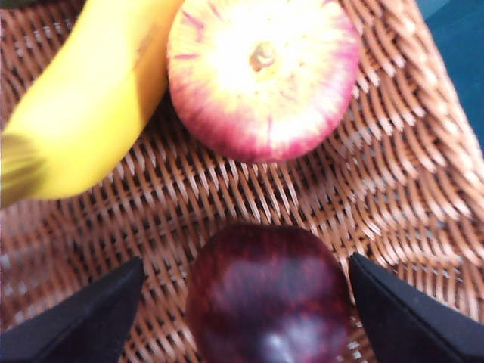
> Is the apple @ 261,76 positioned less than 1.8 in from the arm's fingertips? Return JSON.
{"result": false}
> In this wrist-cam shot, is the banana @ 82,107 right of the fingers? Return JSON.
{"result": false}
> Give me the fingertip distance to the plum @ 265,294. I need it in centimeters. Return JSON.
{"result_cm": 1.8}
